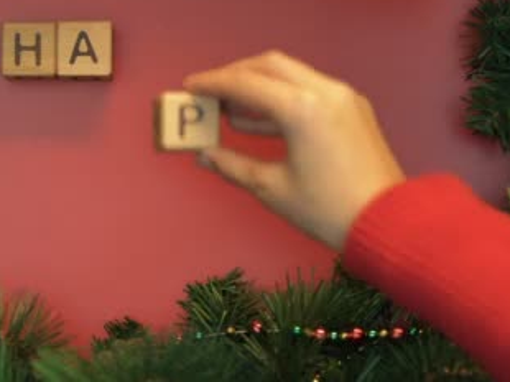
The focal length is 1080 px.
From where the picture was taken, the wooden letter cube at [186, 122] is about 0.54 m away.
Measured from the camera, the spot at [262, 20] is 0.63 m away.
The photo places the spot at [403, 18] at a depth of 0.62 m.
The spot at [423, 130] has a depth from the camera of 0.61 m.
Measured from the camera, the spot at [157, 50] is 0.64 m away.
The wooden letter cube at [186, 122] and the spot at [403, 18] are 0.16 m apart.
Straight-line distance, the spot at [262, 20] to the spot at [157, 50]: 0.06 m.
